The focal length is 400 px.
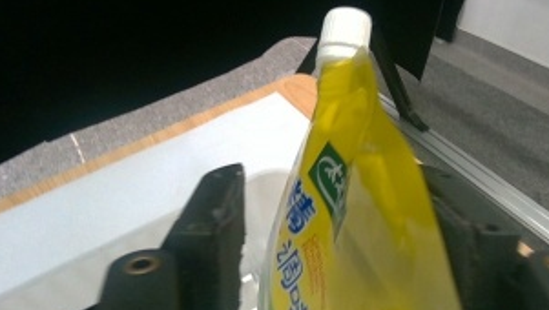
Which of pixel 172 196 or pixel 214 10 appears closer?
pixel 172 196

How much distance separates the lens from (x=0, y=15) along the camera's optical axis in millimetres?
953

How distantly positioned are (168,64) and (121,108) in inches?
8.14

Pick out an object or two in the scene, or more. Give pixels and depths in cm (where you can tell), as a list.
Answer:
- cap (343,24)
- pouch (362,228): 8.2 cm

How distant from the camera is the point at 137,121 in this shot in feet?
4.635

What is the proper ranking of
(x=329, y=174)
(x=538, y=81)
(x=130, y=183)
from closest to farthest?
(x=329, y=174) < (x=130, y=183) < (x=538, y=81)

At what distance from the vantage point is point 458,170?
3.927 feet

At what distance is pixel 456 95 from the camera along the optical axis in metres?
1.473

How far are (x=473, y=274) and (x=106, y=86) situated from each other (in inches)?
50.35

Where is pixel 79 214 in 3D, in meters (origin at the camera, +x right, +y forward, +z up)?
(-0.176, 0.362, -0.054)

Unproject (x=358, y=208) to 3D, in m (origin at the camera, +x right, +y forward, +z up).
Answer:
(0.018, 0.083, -0.011)

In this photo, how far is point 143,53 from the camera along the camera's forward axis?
120.9 cm

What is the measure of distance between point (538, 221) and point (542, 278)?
1.202 m

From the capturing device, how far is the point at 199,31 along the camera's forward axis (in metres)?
1.263

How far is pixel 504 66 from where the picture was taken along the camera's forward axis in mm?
1571

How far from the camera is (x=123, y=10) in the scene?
109.5 cm

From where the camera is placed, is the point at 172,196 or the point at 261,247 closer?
the point at 261,247

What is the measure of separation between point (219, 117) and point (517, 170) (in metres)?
1.106
